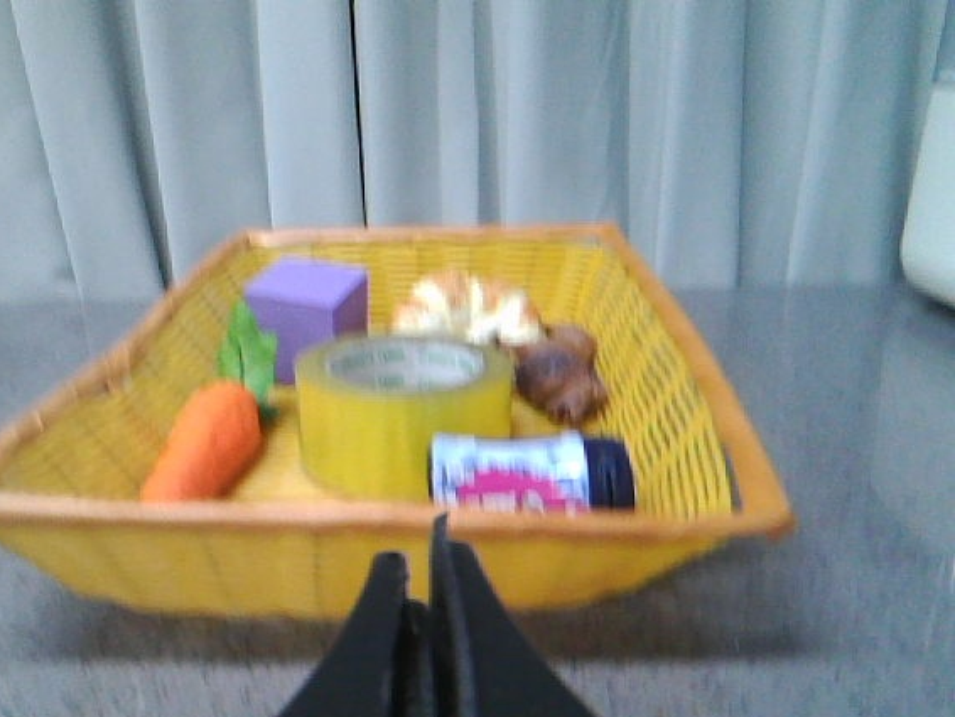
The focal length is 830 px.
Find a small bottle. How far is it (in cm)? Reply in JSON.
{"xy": [571, 471], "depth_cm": 31.6}
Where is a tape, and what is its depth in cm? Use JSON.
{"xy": [375, 395], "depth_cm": 37.6}
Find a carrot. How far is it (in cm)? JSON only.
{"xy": [215, 439], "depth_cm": 39.8}
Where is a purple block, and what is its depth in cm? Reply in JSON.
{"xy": [304, 299], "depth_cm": 49.1}
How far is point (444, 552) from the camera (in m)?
0.11
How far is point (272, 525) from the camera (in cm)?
26.7
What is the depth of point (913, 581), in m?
0.33
